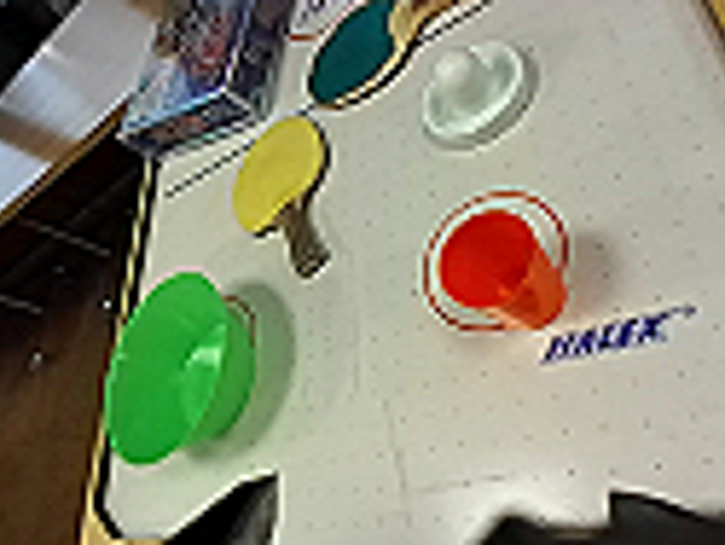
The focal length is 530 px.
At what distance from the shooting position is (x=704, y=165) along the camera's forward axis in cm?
36.0

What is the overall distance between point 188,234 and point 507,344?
539 millimetres

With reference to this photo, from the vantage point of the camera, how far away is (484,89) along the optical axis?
0.479 m

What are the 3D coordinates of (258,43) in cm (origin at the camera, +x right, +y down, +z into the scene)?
(-15.3, -33.6, 76.7)

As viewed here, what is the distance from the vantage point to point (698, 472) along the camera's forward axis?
302 mm

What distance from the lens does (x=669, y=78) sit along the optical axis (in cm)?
39.8

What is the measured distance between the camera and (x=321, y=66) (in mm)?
697

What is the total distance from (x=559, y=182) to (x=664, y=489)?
9.24 inches

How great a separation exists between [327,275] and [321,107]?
25.0 centimetres

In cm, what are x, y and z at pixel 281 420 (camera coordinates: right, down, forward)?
(-8.2, 14.9, 52.8)

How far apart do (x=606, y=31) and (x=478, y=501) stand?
0.399 m

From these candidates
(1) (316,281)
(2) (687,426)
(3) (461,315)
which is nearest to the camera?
(2) (687,426)

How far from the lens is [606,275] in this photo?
37.6 centimetres

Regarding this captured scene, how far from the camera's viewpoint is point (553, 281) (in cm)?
36.5

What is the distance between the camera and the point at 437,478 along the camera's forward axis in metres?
0.402

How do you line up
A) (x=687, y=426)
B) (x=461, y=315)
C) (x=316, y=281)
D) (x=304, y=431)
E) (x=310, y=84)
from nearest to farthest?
(x=687, y=426) < (x=461, y=315) < (x=304, y=431) < (x=316, y=281) < (x=310, y=84)

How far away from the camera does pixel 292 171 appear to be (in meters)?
0.653

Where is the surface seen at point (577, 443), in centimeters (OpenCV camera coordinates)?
(14.3, 11.4, 34.8)

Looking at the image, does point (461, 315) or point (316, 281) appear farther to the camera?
point (316, 281)

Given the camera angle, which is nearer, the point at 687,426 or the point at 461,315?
the point at 687,426

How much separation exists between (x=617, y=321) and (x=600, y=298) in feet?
0.069

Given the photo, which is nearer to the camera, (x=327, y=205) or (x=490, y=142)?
(x=490, y=142)

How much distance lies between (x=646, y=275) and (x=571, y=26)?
25.4 cm
